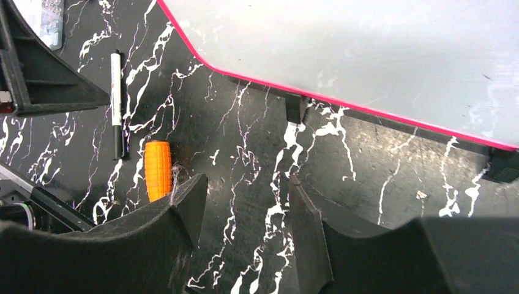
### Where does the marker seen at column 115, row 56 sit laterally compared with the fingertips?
left: 17.0 centimetres

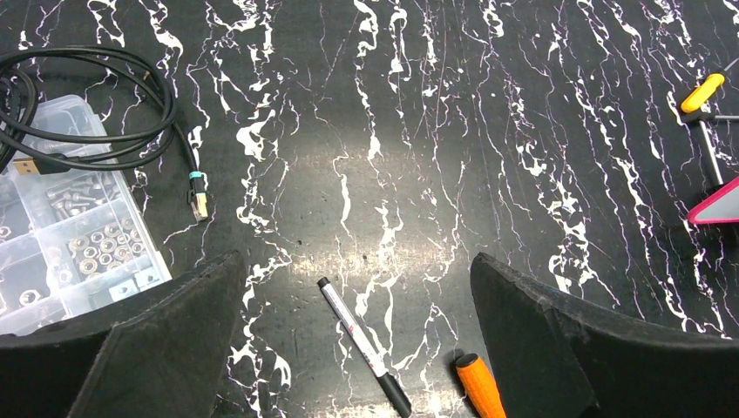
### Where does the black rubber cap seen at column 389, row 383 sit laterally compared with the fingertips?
right: 2.6 centimetres

